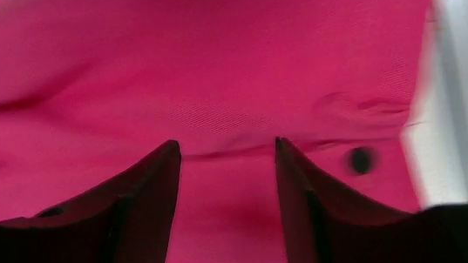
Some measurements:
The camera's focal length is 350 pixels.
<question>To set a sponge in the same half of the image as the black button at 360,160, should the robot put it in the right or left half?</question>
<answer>right</answer>
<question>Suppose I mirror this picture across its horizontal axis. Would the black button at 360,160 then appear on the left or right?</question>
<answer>right</answer>
